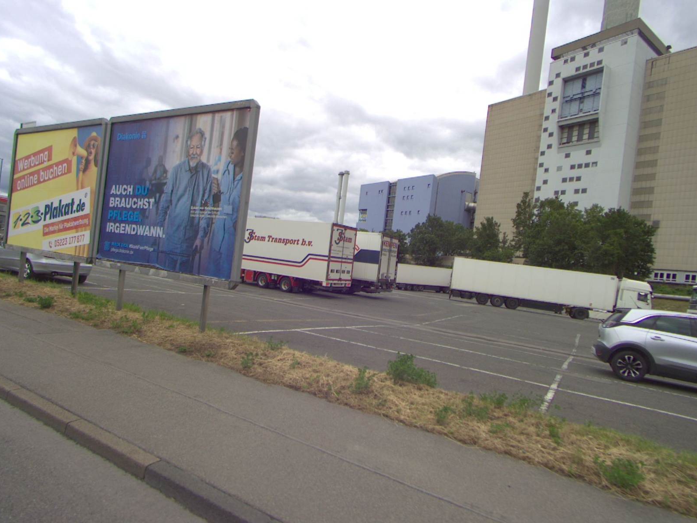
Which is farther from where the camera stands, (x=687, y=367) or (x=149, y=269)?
(x=687, y=367)

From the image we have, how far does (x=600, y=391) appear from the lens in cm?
766

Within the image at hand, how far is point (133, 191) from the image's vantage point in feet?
25.4

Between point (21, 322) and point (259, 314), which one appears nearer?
point (21, 322)

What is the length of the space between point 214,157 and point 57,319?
3.78 m

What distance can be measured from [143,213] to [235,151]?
7.58ft

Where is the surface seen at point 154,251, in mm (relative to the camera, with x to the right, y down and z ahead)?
(-3333, -167, 7304)

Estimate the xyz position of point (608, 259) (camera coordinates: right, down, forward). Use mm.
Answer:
(36477, -177, 61609)

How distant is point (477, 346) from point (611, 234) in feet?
204

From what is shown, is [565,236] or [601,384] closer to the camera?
[601,384]

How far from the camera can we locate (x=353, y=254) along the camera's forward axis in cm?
2472

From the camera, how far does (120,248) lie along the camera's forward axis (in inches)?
308

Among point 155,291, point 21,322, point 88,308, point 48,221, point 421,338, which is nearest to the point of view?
point 21,322

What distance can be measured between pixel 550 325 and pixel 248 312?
17670 millimetres

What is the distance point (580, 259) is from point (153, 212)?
7246 centimetres

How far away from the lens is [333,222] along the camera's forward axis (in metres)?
23.2

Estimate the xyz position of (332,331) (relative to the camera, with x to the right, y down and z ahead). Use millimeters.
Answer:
(-419, 1722, 10941)

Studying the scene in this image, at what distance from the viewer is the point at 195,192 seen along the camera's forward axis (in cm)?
693

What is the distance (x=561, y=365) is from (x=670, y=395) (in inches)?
96.2

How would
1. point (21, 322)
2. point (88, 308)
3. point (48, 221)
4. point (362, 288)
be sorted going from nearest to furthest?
point (21, 322), point (88, 308), point (48, 221), point (362, 288)

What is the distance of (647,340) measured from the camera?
931 centimetres

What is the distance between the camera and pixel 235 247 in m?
6.38

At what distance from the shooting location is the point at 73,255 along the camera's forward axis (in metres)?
8.56
